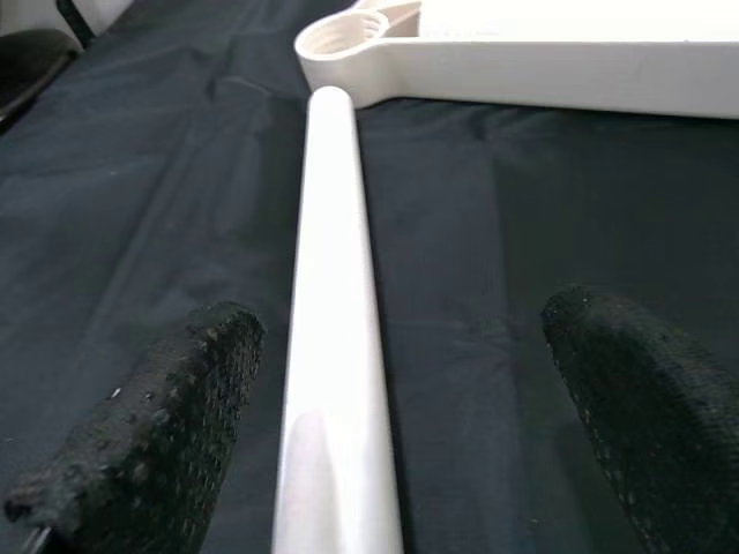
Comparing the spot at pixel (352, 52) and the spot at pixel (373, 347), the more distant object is the spot at pixel (352, 52).
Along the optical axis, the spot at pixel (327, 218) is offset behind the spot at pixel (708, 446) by 13.3 cm.
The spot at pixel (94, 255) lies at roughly 23.6 cm from the camera.
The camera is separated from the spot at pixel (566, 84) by 22.3 cm.
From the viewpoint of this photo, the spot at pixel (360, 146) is 25.5 cm away.
